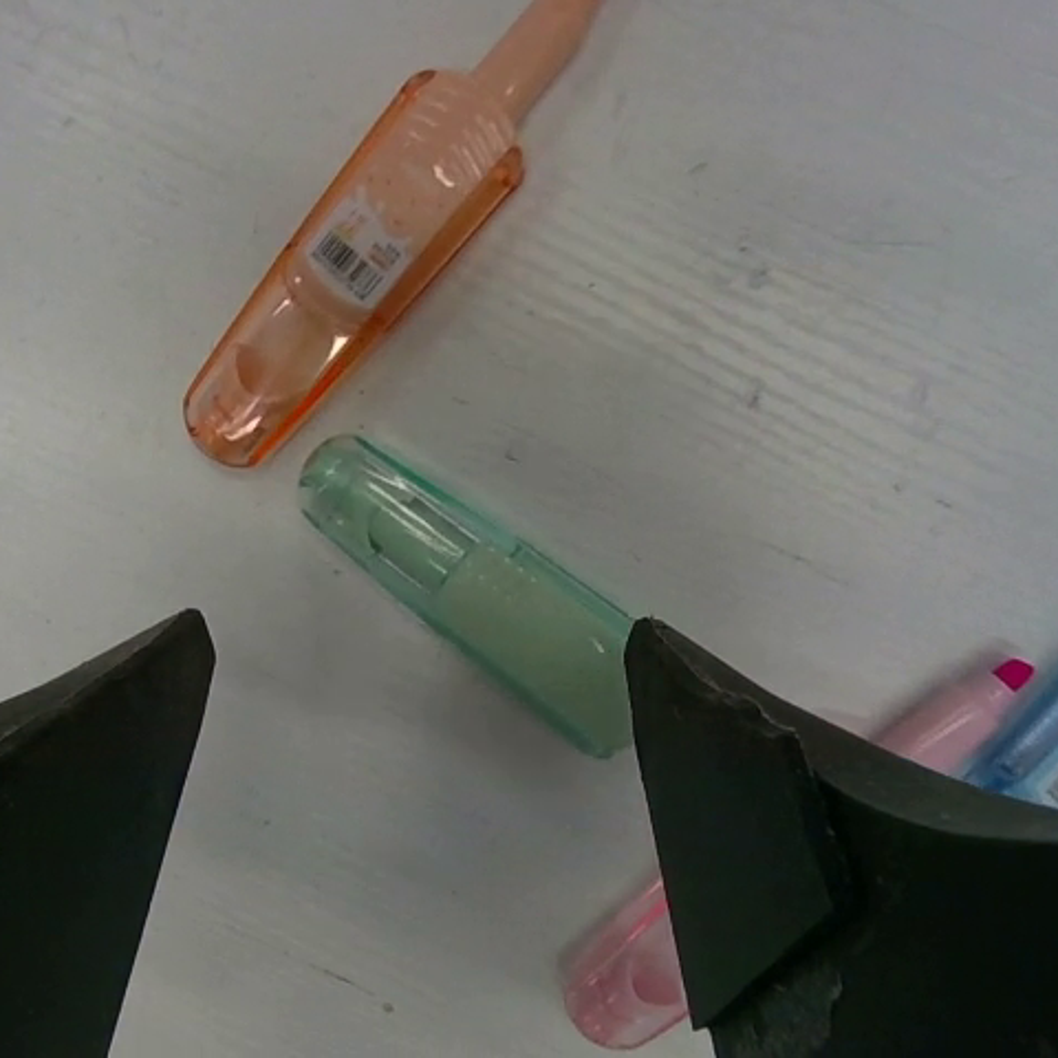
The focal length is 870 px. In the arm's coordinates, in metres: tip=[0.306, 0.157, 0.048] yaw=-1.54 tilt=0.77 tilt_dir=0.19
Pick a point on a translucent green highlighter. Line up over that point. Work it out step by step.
Translucent green highlighter: at (512, 607)
Spot straight below the gripper: (443, 606)
Error right in the image ~ 0.014 m
Error up in the image ~ 0.001 m
Image right, in the arm's axes = (cos(yaw), sin(yaw)) = (cos(-1.54), sin(-1.54)) = (0.031, -1.000)
Image up, in the arm's axes = (-sin(yaw), cos(yaw)) = (1.000, 0.031)
Move = error right * image right + error up * image up = 0.014 * (0.031, -1.000) + 0.001 * (1.000, 0.031) = (0.001, -0.014) m
Target = tip + move = (0.306, 0.157) + (0.001, -0.014) = (0.307, 0.143) m
Length of the move = sqrt(0.001**2 + (-0.014)**2) = 0.014 m
Lined up before moving (within 0.02 m)? 0.014 < 0.02, so yes
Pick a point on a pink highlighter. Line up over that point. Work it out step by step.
Pink highlighter: at (624, 997)
Spot straight below the gripper: (443, 606)
Error right in the image ~ 0.039 m
Error up in the image ~ -0.083 m
Image right, in the arm's axes = (cos(yaw), sin(yaw)) = (cos(-1.54), sin(-1.54)) = (0.031, -1.000)
Image up, in the arm's axes = (-sin(yaw), cos(yaw)) = (1.000, 0.031)
Move = error right * image right + error up * image up = 0.039 * (0.031, -1.000) + (-0.083) * (1.000, 0.031) = (-0.082, -0.042) m
Target = tip + move = (0.306, 0.157) + (-0.082, -0.042) = (0.224, 0.115) m
Length of the move = sqrt((-0.082)**2 + (-0.042)**2) = 0.092 m
Lined up before moving (within 0.02 m)? 0.092 >= 0.02, so no
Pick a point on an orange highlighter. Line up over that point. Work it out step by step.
Orange highlighter: at (430, 175)
Spot straight below the gripper: (443, 606)
Error right in the image ~ -0.001 m
Error up in the image ~ 0.081 m
Image right, in the arm's axes = (cos(yaw), sin(yaw)) = (cos(-1.54), sin(-1.54)) = (0.031, -1.000)
Image up, in the arm's axes = (-sin(yaw), cos(yaw)) = (1.000, 0.031)
Move = error right * image right + error up * image up = -0.001 * (0.031, -1.000) + 0.081 * (1.000, 0.031) = (0.081, 0.004) m
Target = tip + move = (0.306, 0.157) + (0.081, 0.004) = (0.387, 0.161) m
Length of the move = sqrt(0.081**2 + 0.004**2) = 0.081 m
Lined up before moving (within 0.02 m)? 0.081 >= 0.02, so no
